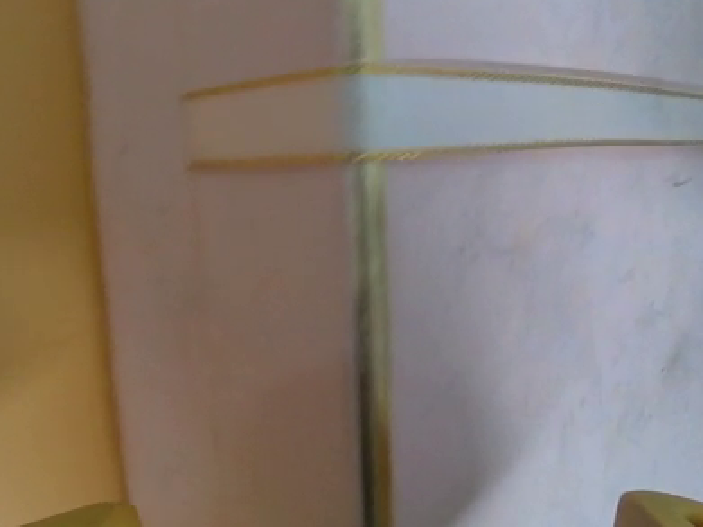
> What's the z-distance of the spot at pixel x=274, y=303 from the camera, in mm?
87 mm
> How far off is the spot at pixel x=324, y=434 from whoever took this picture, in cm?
8.4 cm
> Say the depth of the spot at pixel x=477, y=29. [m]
0.086 m
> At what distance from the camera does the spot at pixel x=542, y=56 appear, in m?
0.097 m
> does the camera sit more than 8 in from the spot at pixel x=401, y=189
No
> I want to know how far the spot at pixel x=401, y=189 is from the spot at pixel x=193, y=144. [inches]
1.3 in
